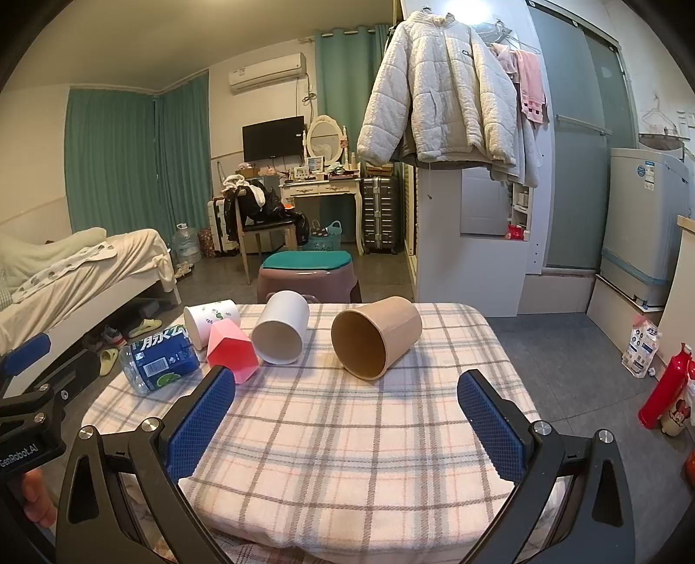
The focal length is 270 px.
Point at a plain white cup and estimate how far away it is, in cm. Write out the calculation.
Pixel: (278, 333)
Edge pixels: (260, 316), (304, 338)
Size in pixels = sqrt((304 - 260)**2 + (338 - 316)**2) = 49 px
Real size ~ 6.4 cm
Depth = focal length * real size / size in pixels = 270 * 6.4 / 49 = 35.3 cm
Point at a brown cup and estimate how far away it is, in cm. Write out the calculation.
Pixel: (368, 353)
Edge pixels: (342, 362), (406, 299)
Size in pixels = sqrt((406 - 342)**2 + (362 - 299)**2) = 90 px
Real size ~ 11.4 cm
Depth = focal length * real size / size in pixels = 270 * 11.4 / 90 = 34.2 cm
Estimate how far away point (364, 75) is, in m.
2.091
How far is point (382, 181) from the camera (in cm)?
217.3
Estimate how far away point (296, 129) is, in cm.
241.0
